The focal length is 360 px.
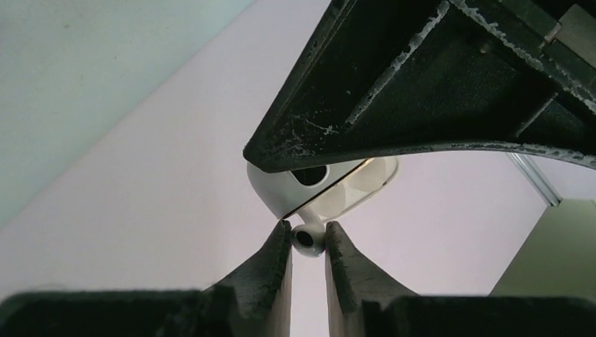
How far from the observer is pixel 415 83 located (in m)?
0.104

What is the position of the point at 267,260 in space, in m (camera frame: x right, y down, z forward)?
(-0.008, 0.024, 0.095)

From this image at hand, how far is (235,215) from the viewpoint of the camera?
2.510 ft

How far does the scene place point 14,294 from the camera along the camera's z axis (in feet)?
2.146

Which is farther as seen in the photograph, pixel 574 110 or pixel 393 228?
pixel 393 228

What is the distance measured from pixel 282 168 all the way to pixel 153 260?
680 mm

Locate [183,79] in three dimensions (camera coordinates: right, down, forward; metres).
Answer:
(-0.235, -0.183, 0.750)

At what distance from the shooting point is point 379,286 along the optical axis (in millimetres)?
75

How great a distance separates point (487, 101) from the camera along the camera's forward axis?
0.332ft

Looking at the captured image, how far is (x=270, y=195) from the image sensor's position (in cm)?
14.2

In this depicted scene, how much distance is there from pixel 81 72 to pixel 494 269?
954mm

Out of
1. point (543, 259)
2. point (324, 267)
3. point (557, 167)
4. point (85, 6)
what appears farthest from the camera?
point (543, 259)

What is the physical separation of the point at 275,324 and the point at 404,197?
2.634 ft

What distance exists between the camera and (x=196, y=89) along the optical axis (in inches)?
29.75

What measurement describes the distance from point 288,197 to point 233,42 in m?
0.714

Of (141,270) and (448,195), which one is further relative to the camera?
(448,195)

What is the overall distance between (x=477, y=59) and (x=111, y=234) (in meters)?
0.748

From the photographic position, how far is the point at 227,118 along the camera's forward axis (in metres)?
0.770

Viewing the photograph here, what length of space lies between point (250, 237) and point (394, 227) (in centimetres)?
32.7

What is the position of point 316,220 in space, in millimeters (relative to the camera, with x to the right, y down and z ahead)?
(8, 21, 145)

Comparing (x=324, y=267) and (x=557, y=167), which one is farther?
(x=557, y=167)

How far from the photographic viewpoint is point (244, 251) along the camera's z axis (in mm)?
767

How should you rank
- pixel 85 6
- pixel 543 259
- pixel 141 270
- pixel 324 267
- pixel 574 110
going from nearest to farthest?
pixel 574 110 → pixel 85 6 → pixel 141 270 → pixel 324 267 → pixel 543 259
